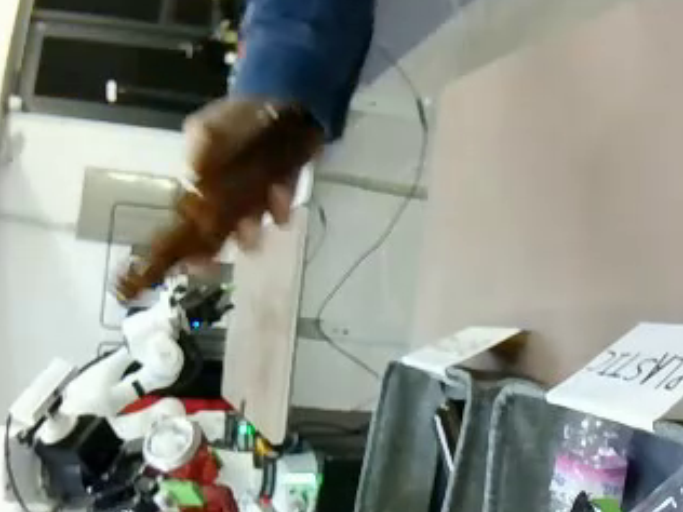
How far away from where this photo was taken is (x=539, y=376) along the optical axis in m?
0.758

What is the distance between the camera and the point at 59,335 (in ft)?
18.432

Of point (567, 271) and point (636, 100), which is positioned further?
point (567, 271)

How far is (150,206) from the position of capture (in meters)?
5.884

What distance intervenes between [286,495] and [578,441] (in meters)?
1.468

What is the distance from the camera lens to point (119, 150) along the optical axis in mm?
5869

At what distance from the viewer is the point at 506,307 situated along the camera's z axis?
0.844m

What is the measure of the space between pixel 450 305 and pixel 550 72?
0.335 meters

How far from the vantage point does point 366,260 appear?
323.1 cm

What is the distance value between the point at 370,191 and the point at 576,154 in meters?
2.548

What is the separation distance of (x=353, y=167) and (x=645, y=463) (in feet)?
9.168

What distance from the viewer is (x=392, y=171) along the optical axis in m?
3.296

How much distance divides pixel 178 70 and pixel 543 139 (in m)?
5.565

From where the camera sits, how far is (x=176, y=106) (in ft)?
19.422

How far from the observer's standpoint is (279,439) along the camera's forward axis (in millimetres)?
2017

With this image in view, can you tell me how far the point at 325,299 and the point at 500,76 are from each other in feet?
7.543

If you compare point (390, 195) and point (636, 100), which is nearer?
point (636, 100)

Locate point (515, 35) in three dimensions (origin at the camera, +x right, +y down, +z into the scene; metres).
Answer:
(0.661, -0.852, 2.893)

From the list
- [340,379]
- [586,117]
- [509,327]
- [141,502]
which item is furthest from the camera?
[340,379]

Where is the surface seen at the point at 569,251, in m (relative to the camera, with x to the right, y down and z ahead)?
(0.218, -0.007, 0.735)

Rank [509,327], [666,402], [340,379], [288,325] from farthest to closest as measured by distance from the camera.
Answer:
[340,379]
[288,325]
[509,327]
[666,402]

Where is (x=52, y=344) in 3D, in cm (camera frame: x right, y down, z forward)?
(-216.1, 63.2, 560.1)
